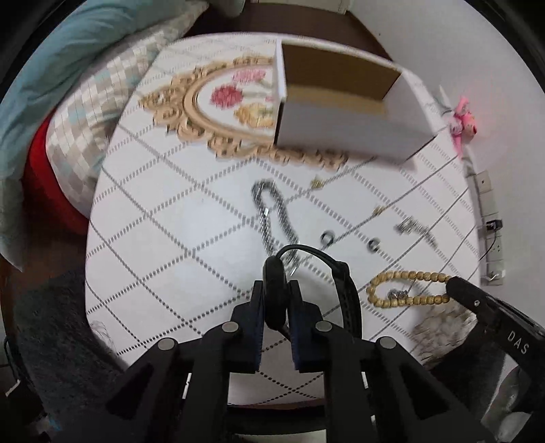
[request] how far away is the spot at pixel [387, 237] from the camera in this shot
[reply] 21 centimeters
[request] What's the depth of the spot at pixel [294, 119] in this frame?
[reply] 18 centimeters
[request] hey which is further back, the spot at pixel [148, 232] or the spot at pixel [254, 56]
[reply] the spot at pixel [254, 56]
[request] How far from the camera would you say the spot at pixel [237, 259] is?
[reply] 19 centimeters
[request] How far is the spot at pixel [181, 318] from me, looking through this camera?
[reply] 17 centimeters
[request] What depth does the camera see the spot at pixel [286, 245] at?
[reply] 18 centimeters
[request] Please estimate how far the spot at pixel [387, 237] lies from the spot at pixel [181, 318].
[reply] 23 centimeters
